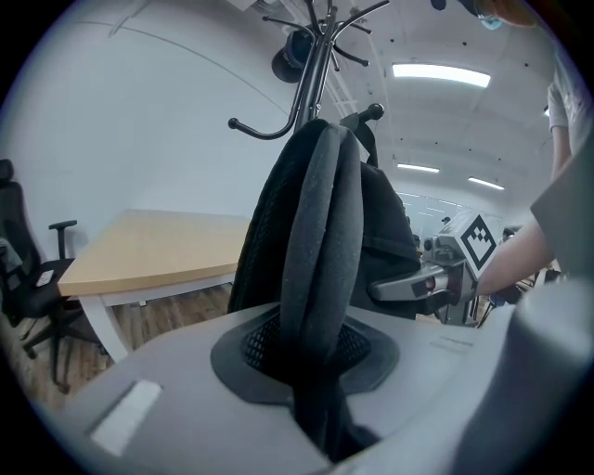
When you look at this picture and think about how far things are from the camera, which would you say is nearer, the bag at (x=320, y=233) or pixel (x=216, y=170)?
bag at (x=320, y=233)
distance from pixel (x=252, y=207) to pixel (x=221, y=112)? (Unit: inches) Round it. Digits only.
39
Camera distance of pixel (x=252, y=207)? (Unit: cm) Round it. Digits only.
148
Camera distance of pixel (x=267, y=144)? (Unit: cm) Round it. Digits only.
138
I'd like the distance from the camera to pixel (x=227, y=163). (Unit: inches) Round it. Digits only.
44
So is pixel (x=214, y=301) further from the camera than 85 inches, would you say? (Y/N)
N.
